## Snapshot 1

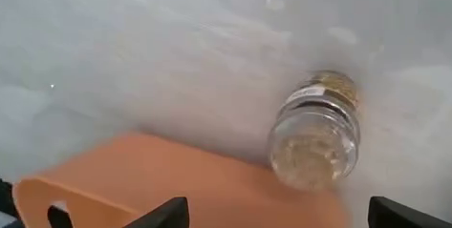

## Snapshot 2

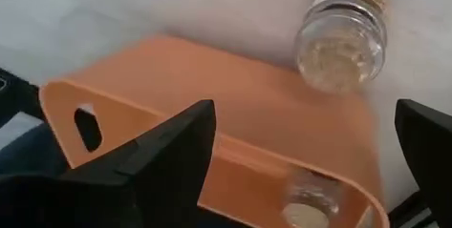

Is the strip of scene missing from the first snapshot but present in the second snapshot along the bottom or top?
bottom
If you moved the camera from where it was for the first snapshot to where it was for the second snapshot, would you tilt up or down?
down
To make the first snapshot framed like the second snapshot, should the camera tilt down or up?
down
